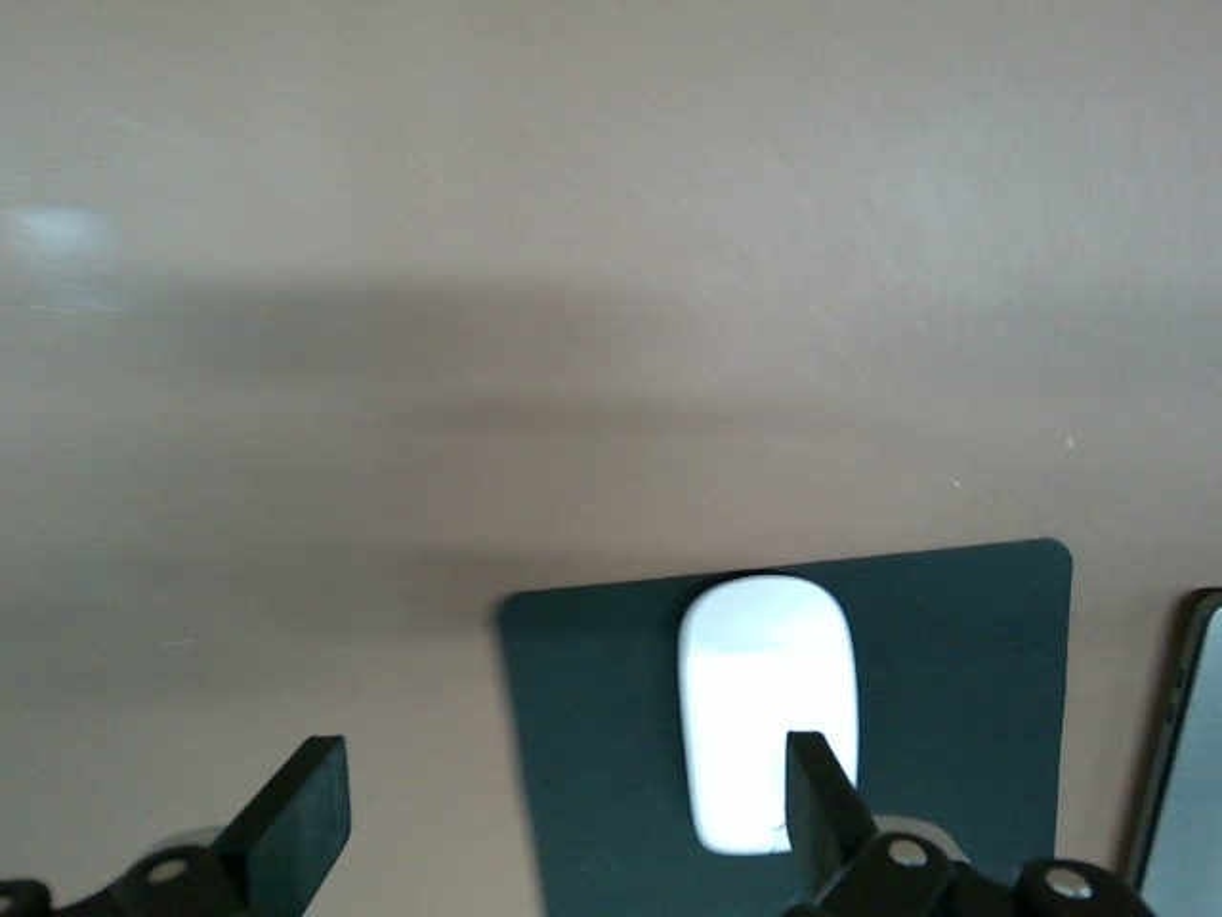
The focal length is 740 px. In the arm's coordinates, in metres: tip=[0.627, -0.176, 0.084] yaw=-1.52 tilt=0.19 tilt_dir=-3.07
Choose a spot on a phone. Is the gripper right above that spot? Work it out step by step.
Phone: at (1177, 841)
Where the gripper would land: (585, 565)
Offset right in the image ~ 0.224 m
Offset up in the image ~ -0.118 m
Image right, in the arm's axes = (cos(yaw), sin(yaw)) = (cos(-1.52), sin(-1.52)) = (0.051, -0.999)
Image up, in the arm's axes = (-sin(yaw), cos(yaw)) = (0.999, 0.051)
Move = offset right * image right + offset up * image up = 0.224 * (0.051, -0.999) + (-0.118) * (0.999, 0.051) = (-0.106, -0.230) m
New position = tip + move = (0.627, -0.176) + (-0.106, -0.230) = (0.521, -0.406) m
Distance to move = sqrt((-0.106)**2 + (-0.230)**2) = 0.253 m
Lined up (within 0.02 m)? 0.253 >= 0.02, so no
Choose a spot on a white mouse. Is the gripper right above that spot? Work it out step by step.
White mouse: at (766, 644)
Where the gripper would land: (585, 565)
Offset right in the image ~ 0.062 m
Offset up in the image ~ -0.024 m
Image right, in the arm's axes = (cos(yaw), sin(yaw)) = (cos(-1.52), sin(-1.52)) = (0.051, -0.999)
Image up, in the arm's axes = (-sin(yaw), cos(yaw)) = (0.999, 0.051)
Move = offset right * image right + offset up * image up = 0.062 * (0.051, -0.999) + (-0.024) * (0.999, 0.051) = (-0.021, -0.063) m
New position = tip + move = (0.627, -0.176) + (-0.021, -0.063) = (0.606, -0.239) m
Distance to move = sqrt((-0.021)**2 + (-0.063)**2) = 0.066 m
Lined up (within 0.02 m)? 0.066 >= 0.02, so no
